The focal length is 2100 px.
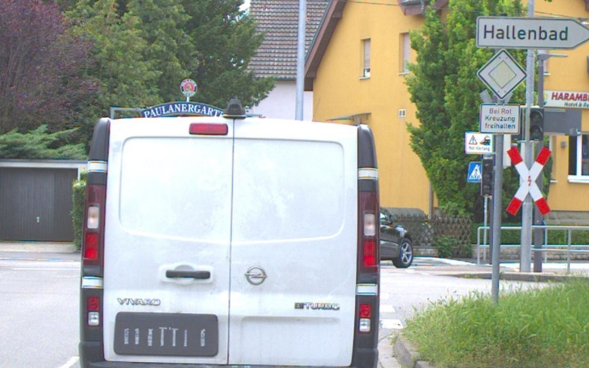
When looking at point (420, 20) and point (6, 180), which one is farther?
point (420, 20)

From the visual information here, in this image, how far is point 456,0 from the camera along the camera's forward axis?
6456 cm

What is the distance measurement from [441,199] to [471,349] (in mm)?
49805

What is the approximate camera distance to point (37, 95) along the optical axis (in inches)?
2547

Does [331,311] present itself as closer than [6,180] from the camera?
Yes

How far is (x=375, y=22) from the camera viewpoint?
70.7 meters

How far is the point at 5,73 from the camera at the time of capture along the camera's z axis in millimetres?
65502

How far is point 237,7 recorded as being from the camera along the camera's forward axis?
77454 mm

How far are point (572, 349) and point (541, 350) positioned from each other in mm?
239

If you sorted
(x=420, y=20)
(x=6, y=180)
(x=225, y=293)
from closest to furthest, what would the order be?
(x=225, y=293) < (x=6, y=180) < (x=420, y=20)

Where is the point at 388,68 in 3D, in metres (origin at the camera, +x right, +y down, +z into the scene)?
(3.13, -3.83, 70.19)

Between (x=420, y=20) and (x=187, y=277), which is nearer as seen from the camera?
(x=187, y=277)

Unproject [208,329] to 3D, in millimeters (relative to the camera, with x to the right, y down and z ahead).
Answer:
(-502, 841, 12249)

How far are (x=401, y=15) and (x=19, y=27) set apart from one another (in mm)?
12492

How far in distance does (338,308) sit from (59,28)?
182ft

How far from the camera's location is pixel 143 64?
6999 centimetres

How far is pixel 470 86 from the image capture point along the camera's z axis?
62961mm

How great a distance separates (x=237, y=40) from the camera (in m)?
75.7

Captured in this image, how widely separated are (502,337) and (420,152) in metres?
51.2

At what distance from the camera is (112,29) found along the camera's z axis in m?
71.4

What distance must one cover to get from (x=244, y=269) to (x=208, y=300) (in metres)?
0.28

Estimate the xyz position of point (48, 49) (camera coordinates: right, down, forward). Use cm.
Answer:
(-781, -423, 6679)

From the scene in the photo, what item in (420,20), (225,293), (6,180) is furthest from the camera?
(420,20)
